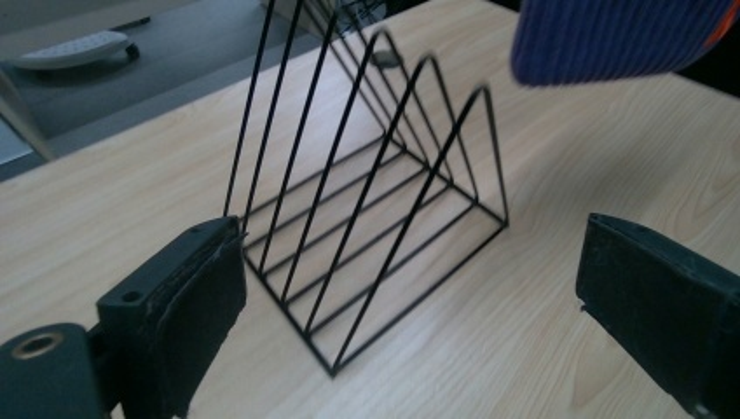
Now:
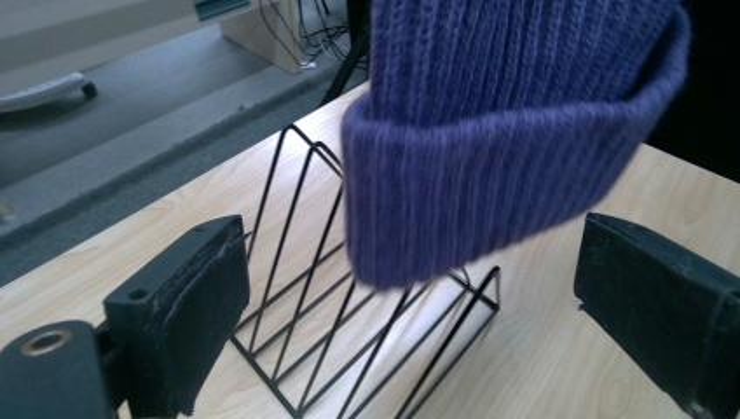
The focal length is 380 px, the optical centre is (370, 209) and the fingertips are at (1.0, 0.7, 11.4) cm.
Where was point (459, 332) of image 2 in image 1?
[462, 245]
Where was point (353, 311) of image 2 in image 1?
[367, 207]
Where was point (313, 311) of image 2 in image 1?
[329, 204]
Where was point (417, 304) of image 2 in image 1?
[428, 210]
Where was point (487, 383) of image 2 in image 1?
[487, 293]
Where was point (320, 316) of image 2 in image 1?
[336, 210]
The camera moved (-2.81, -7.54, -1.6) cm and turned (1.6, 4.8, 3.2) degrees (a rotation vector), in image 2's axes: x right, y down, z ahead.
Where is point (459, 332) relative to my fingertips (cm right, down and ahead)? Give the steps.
Same point in image 1: (462, 245)
Lens distortion: small
With the camera's turn undone = (462, 245) rotated by (-1.6, -4.8, -3.2) degrees = (431, 251)
Disparity in y = 251 - 332 = -81 px
Pixels from centre = 251 - 209 = 42 px
Depth = (focal length · move down - pixels from centre · move ahead) / disparity = (380 · (-7.54) - 42 · (-1.6)) / (-81) = (-2865.2 - (-67.2)) / (-81) = -2798 / (-81) = 34.5 cm
Right of the camera = (x - centre x) · depth / focal length = (459 - 370) · 34.5 / 380 = 8.1 cm
Down from the camera = (y - centre y) · depth / focal length = (332 - 209) · 34.5 / 380 = 11.2 cm
Offset = (right, down, depth) - fingertips = (8.1, 11.2, 34.5) - (1.0, 0.7, 11.4) = (7.1, 10.5, 23.1) cm
Would the fingertips close on that exact spot? no
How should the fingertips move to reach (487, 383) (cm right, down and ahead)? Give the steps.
Same point in image 1: (487, 293)
Lens distortion: small
With the camera's turn undone = (487, 293) rotated by (-1.6, -4.8, -3.2) degrees = (458, 296)
Disparity in y = 296 - 383 = -87 px
Pixels from centre = 296 - 209 = 87 px
Depth = (focal length · move down - pixels from centre · move ahead) / disparity = (380 · (-7.54) - 87 · (-1.6)) / (-87) = (-2865.2 - (-139.2)) / (-87) = -2726 / (-87) = 31.3 cm
Right of the camera = (x - centre x) · depth / focal length = (487 - 370) · 31.3 / 380 = 9.6 cm
Down from the camera = (y - centre y) · depth / focal length = (383 - 209) · 31.3 / 380 = 14.3 cm
Offset = (right, down, depth) - fingertips = (9.6, 14.3, 31.3) - (1.0, 0.7, 11.4) = (8.6, 13.6, 19.9) cm
Would the fingertips close on that exact spot? no
